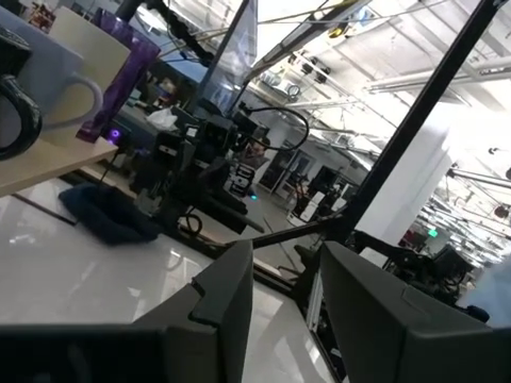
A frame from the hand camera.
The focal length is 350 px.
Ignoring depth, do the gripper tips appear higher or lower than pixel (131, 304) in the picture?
higher
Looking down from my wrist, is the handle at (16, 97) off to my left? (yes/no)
yes
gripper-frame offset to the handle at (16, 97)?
left: 15.5 centimetres, then up: 4.1 centimetres, then forward: 11.5 centimetres
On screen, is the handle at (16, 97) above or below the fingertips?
above
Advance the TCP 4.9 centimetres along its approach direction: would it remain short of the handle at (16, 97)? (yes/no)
yes
